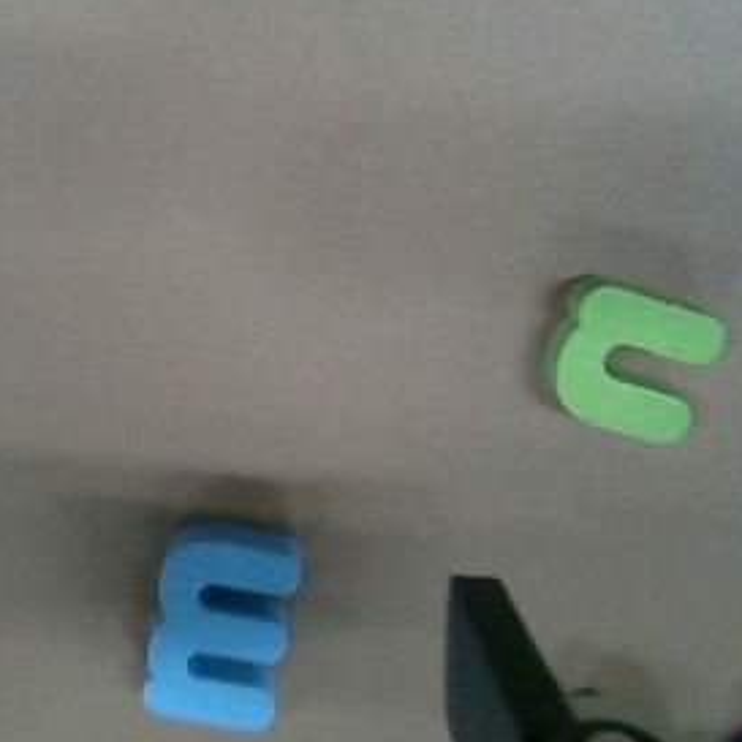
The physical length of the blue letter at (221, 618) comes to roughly 3.9 cm.
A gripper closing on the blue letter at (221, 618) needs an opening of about 2.3 cm.
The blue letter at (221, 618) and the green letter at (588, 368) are 7.6 cm apart.
